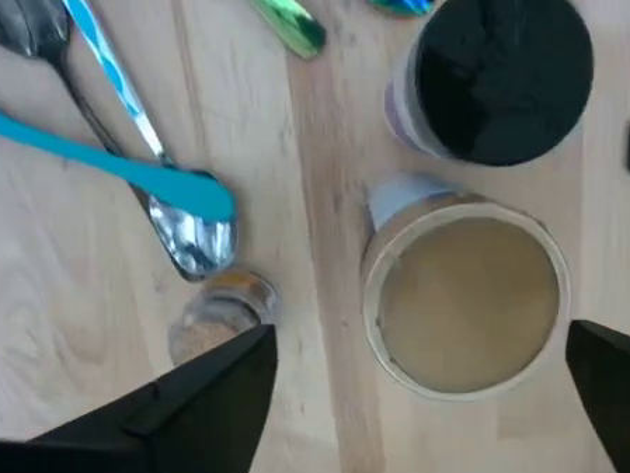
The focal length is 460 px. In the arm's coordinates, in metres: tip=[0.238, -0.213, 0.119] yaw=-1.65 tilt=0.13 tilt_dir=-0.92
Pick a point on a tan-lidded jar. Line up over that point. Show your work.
Tan-lidded jar: pixel (465, 295)
Going straight down, the gripper lands at: (407, 309)
Offset right in the image ~ 0.016 m
Offset up in the image ~ 0.003 m
Image right, in the arm's axes = (cos(yaw), sin(yaw)) = (cos(-1.65), sin(-1.65)) = (-0.079, -0.997)
Image up, in the arm's axes = (-sin(yaw), cos(yaw)) = (0.997, -0.079)
Move = offset right * image right + offset up * image up = 0.016 * (-0.079, -0.997) + 0.003 * (0.997, -0.079) = (0.002, -0.016) m
New position = tip + move = (0.238, -0.213) + (0.002, -0.016) = (0.240, -0.229) m
Distance to move = sqrt(0.002**2 + (-0.016)**2) = 0.016 m
Lined up already (within 0.02 m)? 0.016 < 0.02, so yes
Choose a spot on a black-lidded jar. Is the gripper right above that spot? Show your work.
Black-lidded jar: pixel (500, 77)
Going straight down, the gripper lands at: (407, 309)
Offset right in the image ~ 0.019 m
Offset up in the image ~ 0.060 m
Image right, in the arm's axes = (cos(yaw), sin(yaw)) = (cos(-1.65), sin(-1.65)) = (-0.079, -0.997)
Image up, in the arm's axes = (-sin(yaw), cos(yaw)) = (0.997, -0.079)
Move = offset right * image right + offset up * image up = 0.019 * (-0.079, -0.997) + 0.060 * (0.997, -0.079) = (0.058, -0.024) m
New position = tip + move = (0.238, -0.213) + (0.058, -0.024) = (0.296, -0.237) m
Distance to move = sqrt(0.058**2 + (-0.024)**2) = 0.063 m
Lined up (within 0.02 m)? 0.063 >= 0.02, so no
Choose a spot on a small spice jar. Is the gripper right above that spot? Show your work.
Small spice jar: pixel (219, 316)
Going straight down, the gripper lands at: (407, 309)
Offset right in the image ~ -0.068 m
Offset up in the image ~ -0.023 m
Image right, in the arm's axes = (cos(yaw), sin(yaw)) = (cos(-1.65), sin(-1.65)) = (-0.079, -0.997)
Image up, in the arm's axes = (-sin(yaw), cos(yaw)) = (0.997, -0.079)
Move = offset right * image right + offset up * image up = -0.068 * (-0.079, -0.997) + (-0.023) * (0.997, -0.079) = (-0.018, 0.070) m
New position = tip + move = (0.238, -0.213) + (-0.018, 0.070) = (0.220, -0.143) m
Distance to move = sqrt((-0.018)**2 + 0.070**2) = 0.072 m
Lined up (within 0.02 m)? 0.072 >= 0.02, so no
